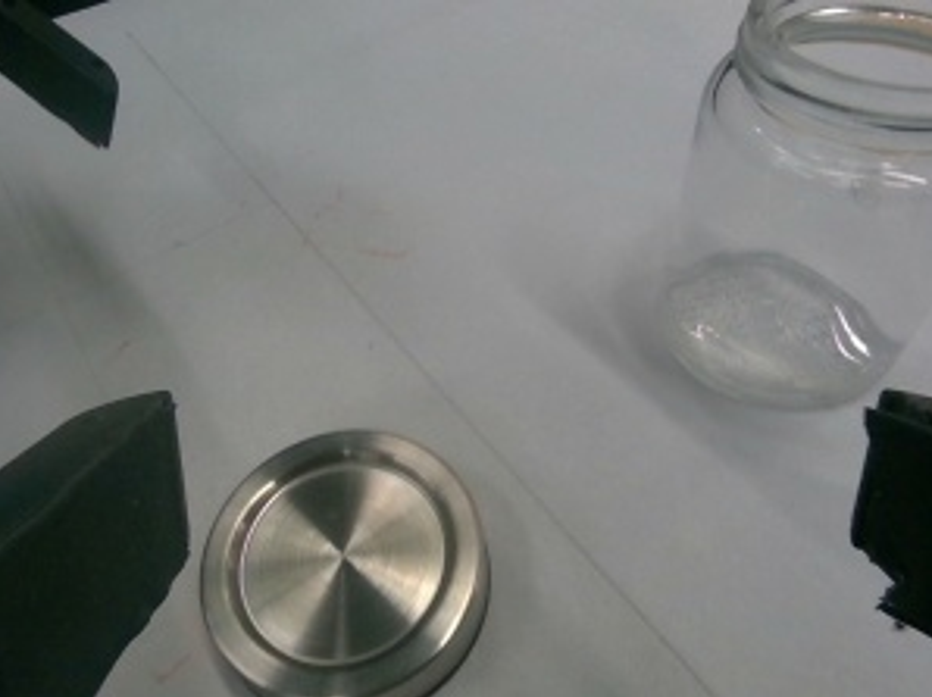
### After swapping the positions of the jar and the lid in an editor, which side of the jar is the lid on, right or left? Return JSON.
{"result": "right"}

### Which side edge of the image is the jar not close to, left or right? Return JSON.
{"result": "left"}

